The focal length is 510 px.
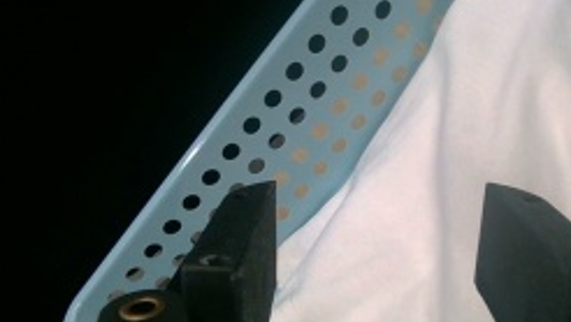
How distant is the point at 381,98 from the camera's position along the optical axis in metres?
0.247

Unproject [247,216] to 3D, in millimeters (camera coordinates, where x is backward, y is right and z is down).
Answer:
(-92, -7, 10)

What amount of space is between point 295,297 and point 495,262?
0.484 feet

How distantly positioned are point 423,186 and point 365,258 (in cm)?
4.0

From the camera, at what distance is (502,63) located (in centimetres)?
19.2

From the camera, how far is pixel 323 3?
0.702 feet

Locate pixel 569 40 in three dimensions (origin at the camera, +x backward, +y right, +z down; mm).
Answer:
(-183, 107, -46)

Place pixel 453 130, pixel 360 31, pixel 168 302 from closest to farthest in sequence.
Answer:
pixel 168 302 → pixel 453 130 → pixel 360 31

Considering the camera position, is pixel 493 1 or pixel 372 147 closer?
pixel 493 1

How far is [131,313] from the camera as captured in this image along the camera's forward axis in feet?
0.231

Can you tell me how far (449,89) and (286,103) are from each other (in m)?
0.071

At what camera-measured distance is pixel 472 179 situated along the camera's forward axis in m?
0.181

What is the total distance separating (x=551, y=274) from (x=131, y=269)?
214 mm

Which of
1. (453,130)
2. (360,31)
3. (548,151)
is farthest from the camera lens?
(360,31)

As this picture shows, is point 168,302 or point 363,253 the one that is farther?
point 363,253

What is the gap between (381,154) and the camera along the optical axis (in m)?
0.234

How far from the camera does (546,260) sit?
0.238ft

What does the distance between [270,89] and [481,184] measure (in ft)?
0.323

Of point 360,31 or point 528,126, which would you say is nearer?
point 528,126

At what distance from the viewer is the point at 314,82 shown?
0.756 feet

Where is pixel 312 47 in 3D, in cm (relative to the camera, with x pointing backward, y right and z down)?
(-22.2, 1.2, -4.9)

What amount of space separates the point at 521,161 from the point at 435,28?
91mm

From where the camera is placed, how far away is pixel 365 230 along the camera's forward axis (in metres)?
0.219
